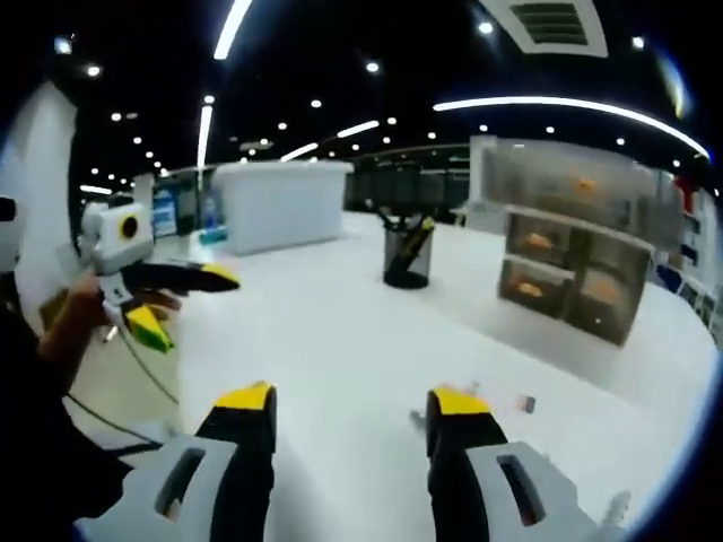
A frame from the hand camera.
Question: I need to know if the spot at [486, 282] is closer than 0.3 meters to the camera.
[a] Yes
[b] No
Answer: [b]

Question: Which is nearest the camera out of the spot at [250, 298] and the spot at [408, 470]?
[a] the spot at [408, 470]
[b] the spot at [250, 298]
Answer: [a]

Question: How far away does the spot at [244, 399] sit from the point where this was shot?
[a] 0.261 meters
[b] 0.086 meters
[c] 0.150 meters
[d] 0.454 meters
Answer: [b]

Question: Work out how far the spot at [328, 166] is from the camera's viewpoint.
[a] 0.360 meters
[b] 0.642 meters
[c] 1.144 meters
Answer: [b]

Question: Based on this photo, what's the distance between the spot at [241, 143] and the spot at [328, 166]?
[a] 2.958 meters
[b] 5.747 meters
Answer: [b]

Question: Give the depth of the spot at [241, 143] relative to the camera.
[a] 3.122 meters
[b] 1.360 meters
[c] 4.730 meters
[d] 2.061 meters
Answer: [c]

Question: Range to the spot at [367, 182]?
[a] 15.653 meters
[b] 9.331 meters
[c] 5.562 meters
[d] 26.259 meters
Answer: [c]

